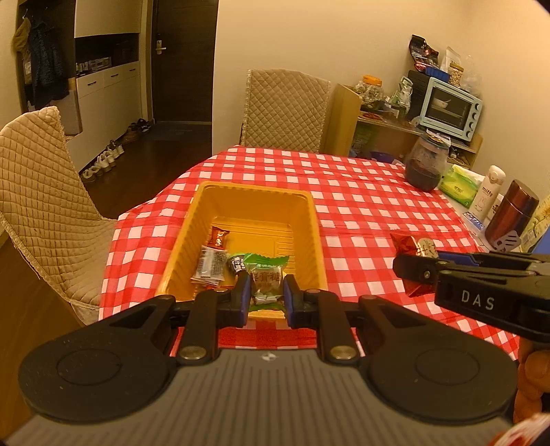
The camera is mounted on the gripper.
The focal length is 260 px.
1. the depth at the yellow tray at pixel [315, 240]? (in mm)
~394 mm
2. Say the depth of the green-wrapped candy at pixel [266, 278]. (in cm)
~15.1 cm
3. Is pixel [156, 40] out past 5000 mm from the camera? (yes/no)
no
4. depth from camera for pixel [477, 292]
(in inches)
~3.5 in
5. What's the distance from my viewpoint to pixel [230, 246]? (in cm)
~45.3 cm
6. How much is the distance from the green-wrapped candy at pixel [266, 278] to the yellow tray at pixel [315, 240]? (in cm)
~25.5 cm
